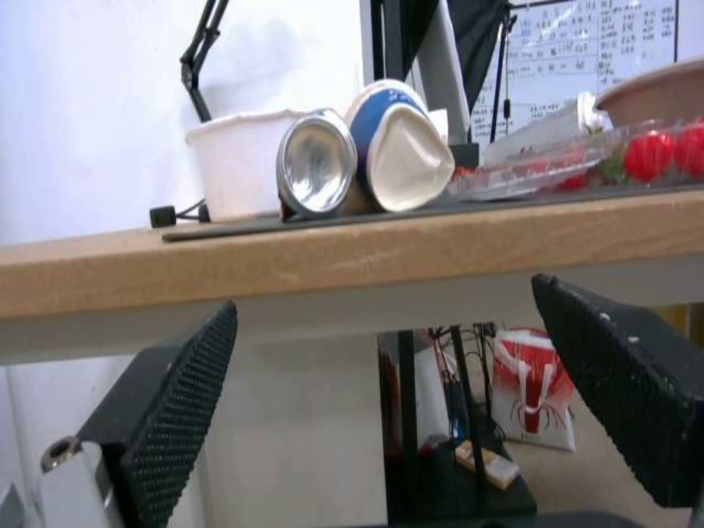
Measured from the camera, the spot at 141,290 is 185 millimeters away.
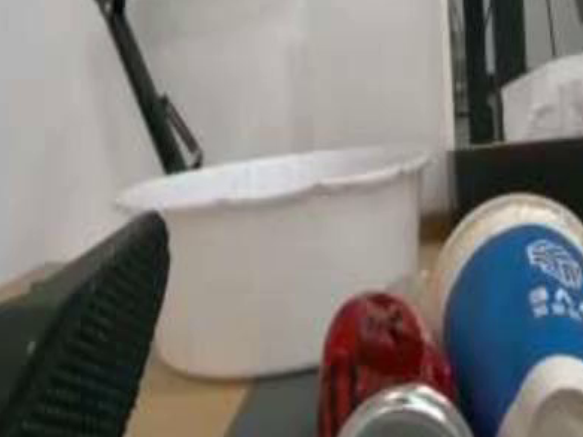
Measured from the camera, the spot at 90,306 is 97 millimeters away.
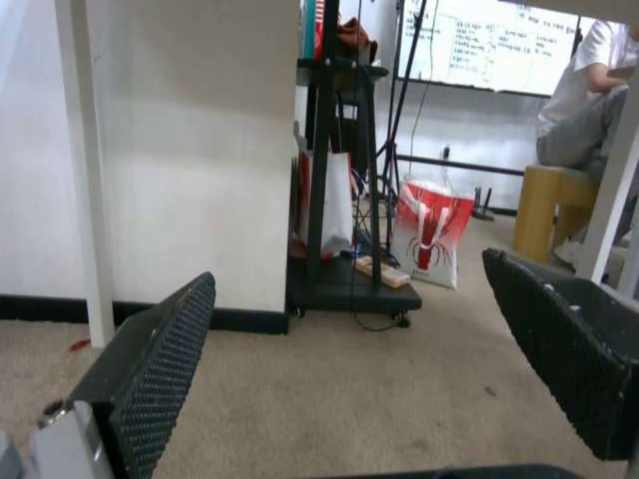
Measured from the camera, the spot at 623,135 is 778 millimeters away.
